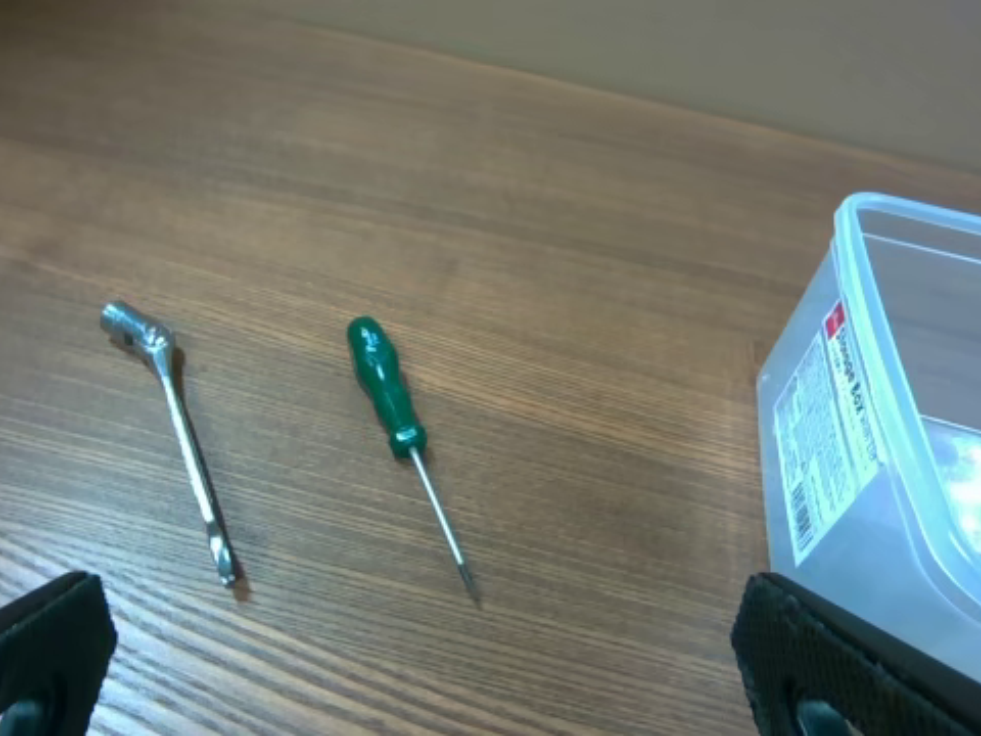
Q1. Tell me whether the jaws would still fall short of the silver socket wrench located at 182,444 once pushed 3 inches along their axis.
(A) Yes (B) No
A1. A

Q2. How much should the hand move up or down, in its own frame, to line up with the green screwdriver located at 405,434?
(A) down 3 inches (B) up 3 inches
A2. A

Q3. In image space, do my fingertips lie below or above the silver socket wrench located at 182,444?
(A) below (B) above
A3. A

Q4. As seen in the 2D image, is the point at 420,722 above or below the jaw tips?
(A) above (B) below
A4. B

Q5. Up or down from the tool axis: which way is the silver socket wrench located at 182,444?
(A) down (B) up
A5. A

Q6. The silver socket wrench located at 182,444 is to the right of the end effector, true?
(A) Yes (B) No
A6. B

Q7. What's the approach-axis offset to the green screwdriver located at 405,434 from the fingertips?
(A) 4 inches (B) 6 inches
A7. B

